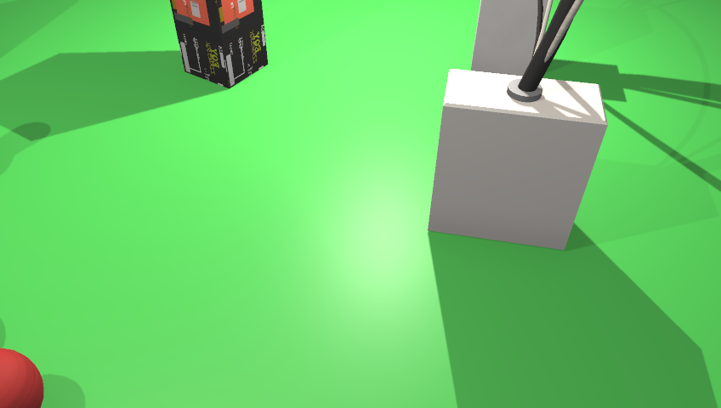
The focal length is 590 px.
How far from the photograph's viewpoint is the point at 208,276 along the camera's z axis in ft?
1.59

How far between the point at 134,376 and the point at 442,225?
0.901ft

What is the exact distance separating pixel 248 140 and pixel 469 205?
0.26m

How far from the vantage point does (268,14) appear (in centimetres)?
86.5

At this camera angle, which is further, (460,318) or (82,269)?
(82,269)

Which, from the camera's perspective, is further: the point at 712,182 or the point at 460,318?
the point at 712,182

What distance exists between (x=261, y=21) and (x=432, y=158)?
280 millimetres

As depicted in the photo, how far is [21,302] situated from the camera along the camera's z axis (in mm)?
464

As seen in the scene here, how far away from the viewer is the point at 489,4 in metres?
0.68

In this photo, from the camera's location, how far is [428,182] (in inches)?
22.86

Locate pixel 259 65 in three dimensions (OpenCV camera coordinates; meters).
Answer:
(-0.127, -0.175, 0.739)

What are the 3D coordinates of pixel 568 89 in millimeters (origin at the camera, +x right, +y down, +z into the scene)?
(161, -89, 456)

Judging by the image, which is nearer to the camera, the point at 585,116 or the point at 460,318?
the point at 585,116

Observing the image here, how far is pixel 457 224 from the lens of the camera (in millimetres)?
515

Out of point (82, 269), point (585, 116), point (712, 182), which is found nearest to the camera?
point (585, 116)

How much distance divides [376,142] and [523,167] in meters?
0.20

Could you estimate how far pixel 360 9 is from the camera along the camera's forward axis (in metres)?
0.88

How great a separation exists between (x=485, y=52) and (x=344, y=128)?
21.4 centimetres

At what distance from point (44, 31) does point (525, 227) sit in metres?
0.71

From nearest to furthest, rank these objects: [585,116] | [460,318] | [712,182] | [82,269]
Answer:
[585,116] → [460,318] → [82,269] → [712,182]

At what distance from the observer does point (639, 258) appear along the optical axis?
507 mm

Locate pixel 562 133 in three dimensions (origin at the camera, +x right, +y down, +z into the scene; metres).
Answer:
(0.150, -0.053, 0.435)

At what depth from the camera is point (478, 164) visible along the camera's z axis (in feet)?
1.54
